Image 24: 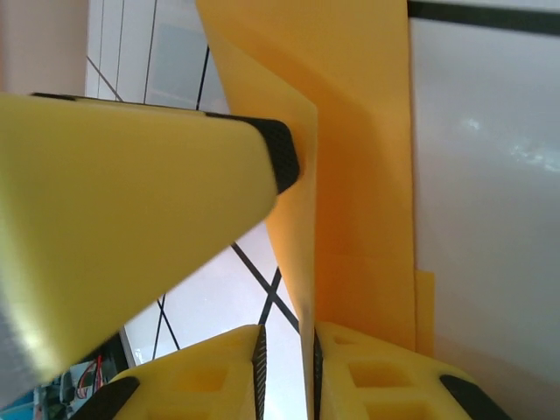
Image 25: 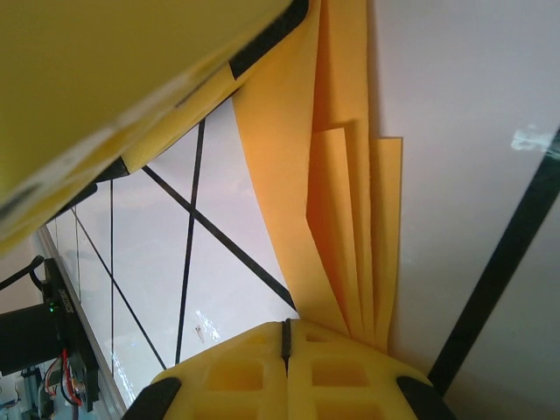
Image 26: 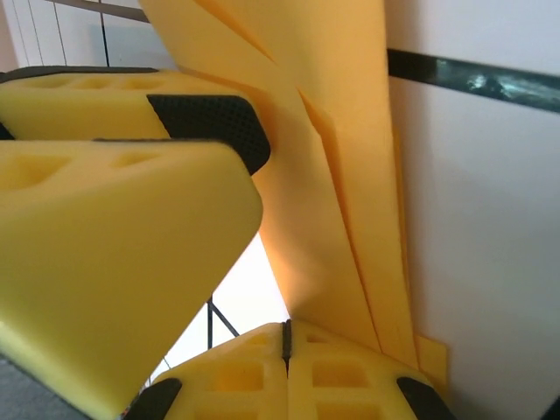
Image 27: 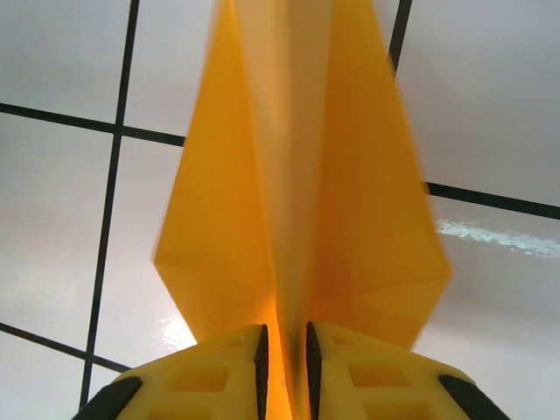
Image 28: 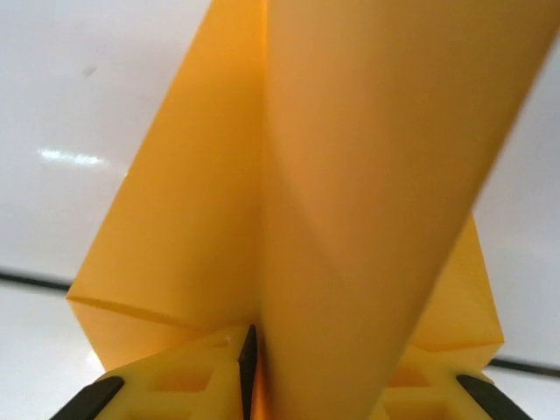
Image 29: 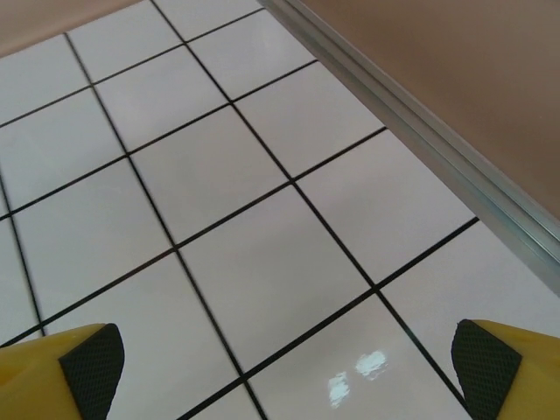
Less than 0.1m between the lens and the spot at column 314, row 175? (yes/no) no
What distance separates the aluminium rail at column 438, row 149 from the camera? ~0.272m
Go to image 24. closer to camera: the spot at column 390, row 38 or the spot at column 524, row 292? the spot at column 524, row 292
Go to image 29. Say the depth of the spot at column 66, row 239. ~0.257m
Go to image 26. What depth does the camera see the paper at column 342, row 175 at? ~0.064m
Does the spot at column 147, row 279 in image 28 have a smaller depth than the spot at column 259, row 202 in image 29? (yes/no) yes
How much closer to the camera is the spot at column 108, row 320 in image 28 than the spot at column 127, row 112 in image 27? 0.045m
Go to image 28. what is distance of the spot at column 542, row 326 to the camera ~0.098m
